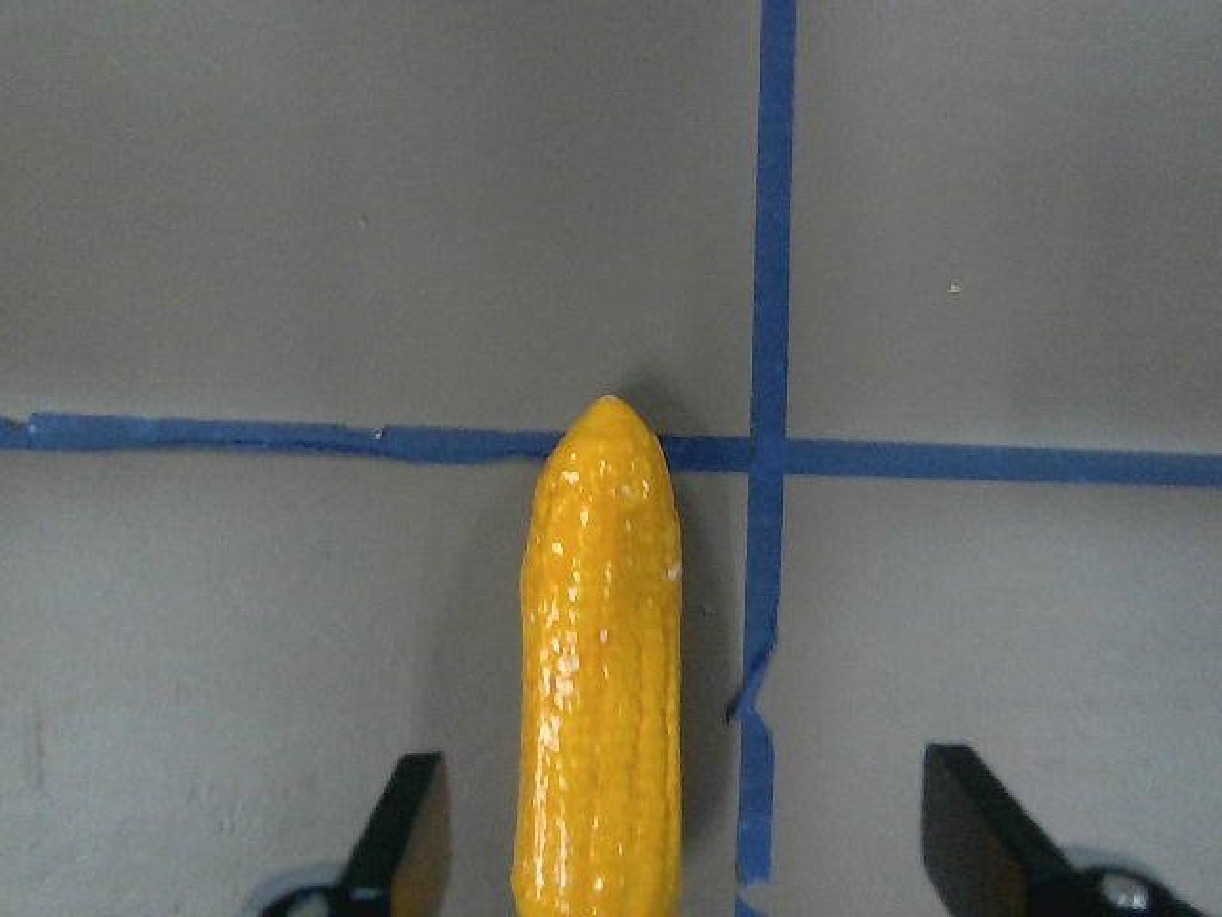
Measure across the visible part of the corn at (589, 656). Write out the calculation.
Real size ≈ 3.7 cm
Edges: (523, 656), (678, 657)
Size in pixels = √((678 − 523)² + (657 − 656)²) = 155 px
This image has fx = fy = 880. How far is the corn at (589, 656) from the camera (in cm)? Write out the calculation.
Depth = focal length × real size / size in pixels = 880 × 3.7 / 155 = 21.0 cm
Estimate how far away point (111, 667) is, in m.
0.23
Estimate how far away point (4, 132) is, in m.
0.22
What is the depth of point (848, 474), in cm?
24.6
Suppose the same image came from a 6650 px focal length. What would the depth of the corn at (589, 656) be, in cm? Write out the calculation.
Depth = focal length × real size / size in pixels = 6650 × 3.7 / 155 = 158.7 cm
